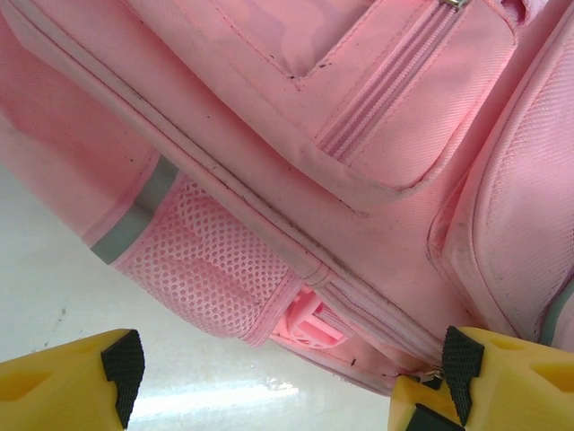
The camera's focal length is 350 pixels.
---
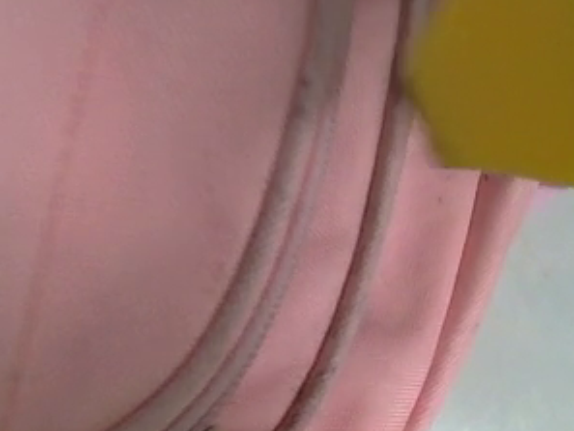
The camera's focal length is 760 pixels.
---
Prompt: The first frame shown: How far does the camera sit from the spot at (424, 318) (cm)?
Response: around 15.3 centimeters

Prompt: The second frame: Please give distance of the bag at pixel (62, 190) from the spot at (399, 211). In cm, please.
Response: around 7.0 centimeters

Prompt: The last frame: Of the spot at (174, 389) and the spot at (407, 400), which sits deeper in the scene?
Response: the spot at (407, 400)

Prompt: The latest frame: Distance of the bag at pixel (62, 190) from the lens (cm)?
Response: around 11.5 centimeters

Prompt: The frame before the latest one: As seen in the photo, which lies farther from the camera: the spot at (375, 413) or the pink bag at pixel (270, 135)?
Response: the spot at (375, 413)

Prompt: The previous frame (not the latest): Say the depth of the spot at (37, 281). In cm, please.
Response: around 16.4 centimeters

